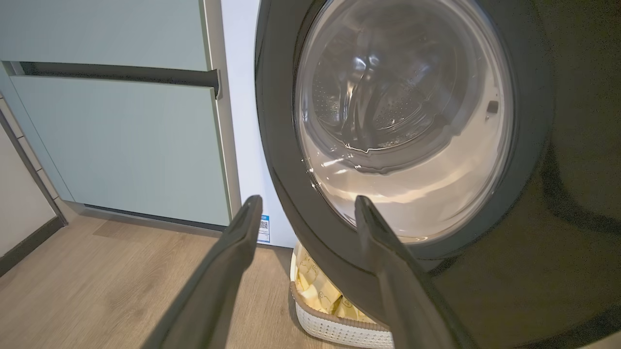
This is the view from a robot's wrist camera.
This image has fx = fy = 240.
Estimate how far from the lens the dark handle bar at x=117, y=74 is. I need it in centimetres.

46.5 cm

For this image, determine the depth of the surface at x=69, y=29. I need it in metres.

0.421 m

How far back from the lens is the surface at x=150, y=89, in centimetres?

47.0 cm

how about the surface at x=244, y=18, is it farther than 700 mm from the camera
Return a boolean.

false

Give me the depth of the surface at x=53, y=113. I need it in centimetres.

53.3 cm

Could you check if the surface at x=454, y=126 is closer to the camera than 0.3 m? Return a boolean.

false

